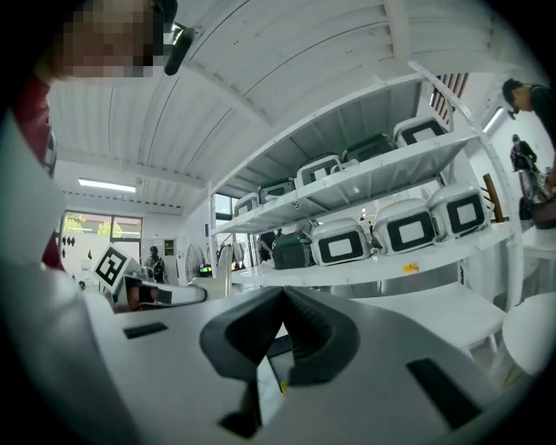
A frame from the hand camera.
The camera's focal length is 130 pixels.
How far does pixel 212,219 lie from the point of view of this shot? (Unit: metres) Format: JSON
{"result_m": 1.198}
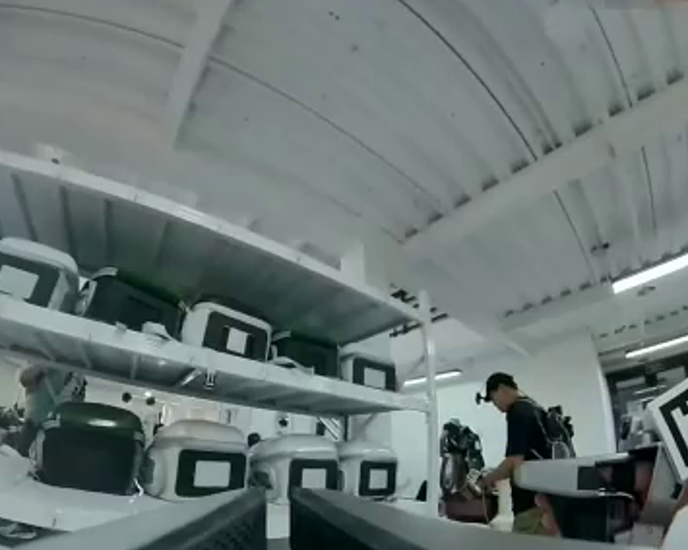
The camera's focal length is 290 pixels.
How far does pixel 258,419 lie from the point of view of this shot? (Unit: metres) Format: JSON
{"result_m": 4.342}
